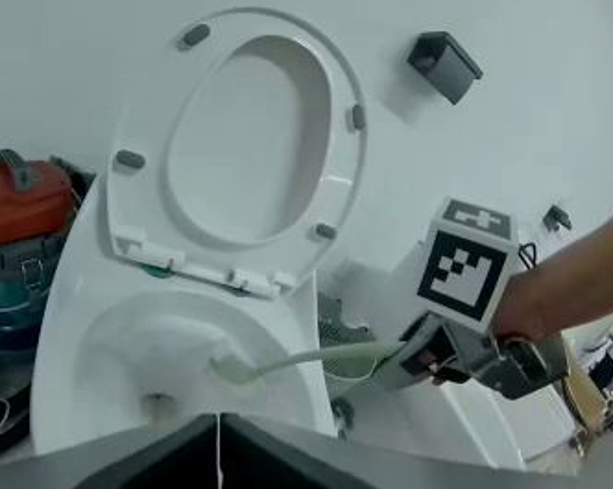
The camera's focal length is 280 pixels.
What is the depth value of the bowl at x=141, y=349? Measure in centimeters. Answer: 37.2 centimetres.
So which is further, pixel x=410, y=353 or pixel x=257, y=168? Answer: Pixel x=257, y=168.
Estimate how far from the lens pixel x=333, y=133 is. Measure in centimeters. Answer: 43.5 centimetres.
Report the depth value at pixel x=205, y=268. Measure in centimeters. Answer: 42.4 centimetres.
